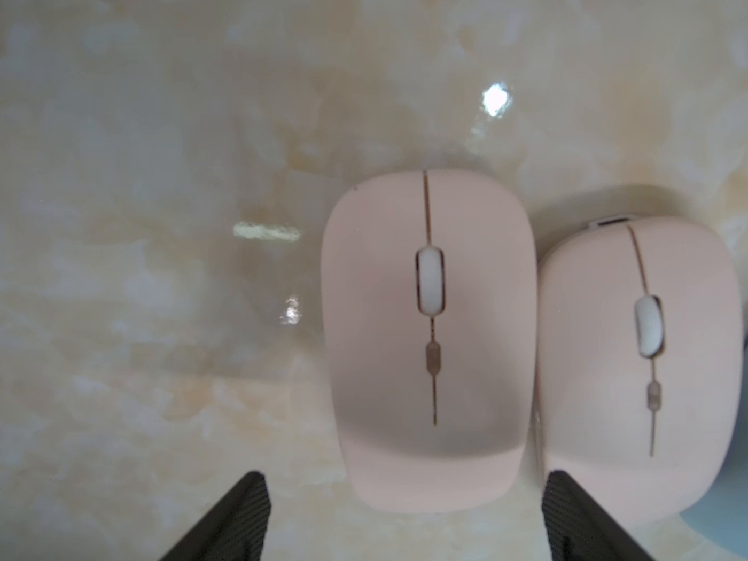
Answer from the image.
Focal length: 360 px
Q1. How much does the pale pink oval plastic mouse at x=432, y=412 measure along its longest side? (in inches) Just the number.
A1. 3.8

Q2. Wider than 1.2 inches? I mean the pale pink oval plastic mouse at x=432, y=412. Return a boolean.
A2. True

